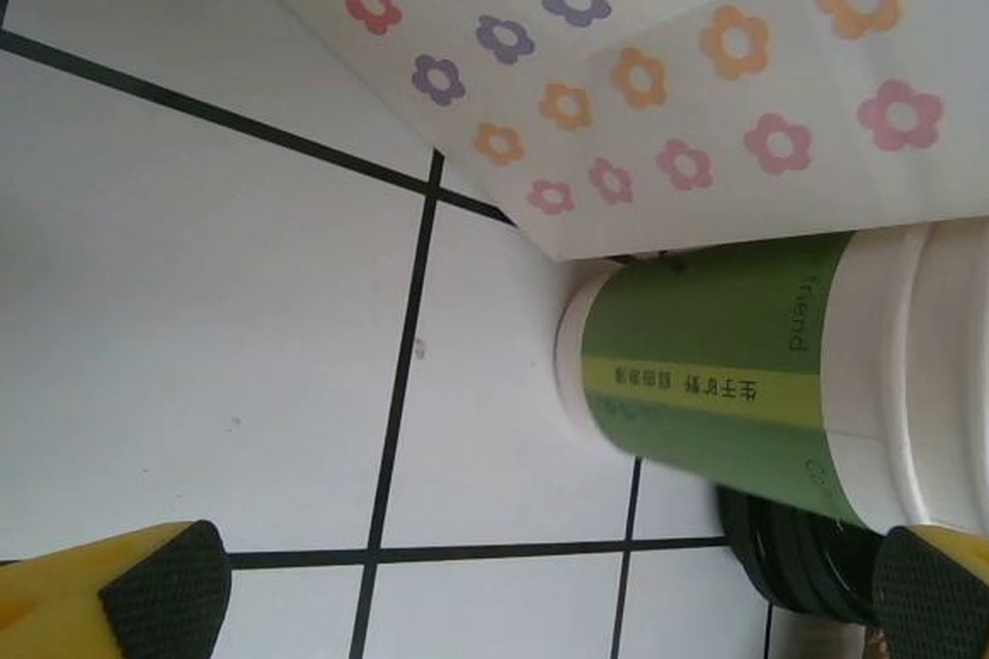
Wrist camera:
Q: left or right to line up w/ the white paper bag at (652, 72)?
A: Right
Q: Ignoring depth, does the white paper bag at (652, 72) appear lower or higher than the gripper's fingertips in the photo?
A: Higher
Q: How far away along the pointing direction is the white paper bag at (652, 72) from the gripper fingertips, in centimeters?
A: 8.1 centimeters
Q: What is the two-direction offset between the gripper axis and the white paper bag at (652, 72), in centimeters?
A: 2.2 centimeters right, 5.4 centimeters up
